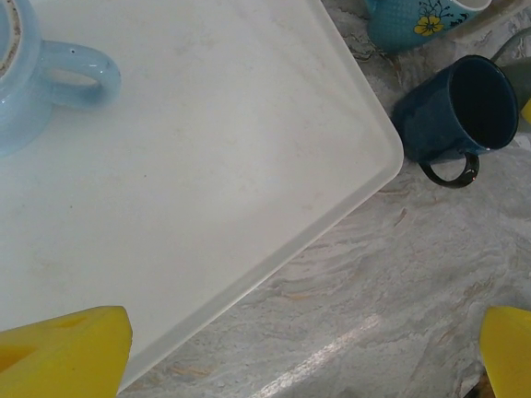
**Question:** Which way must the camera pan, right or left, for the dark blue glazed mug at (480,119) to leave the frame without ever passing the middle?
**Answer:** left

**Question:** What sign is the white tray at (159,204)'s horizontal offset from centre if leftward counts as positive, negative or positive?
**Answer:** positive

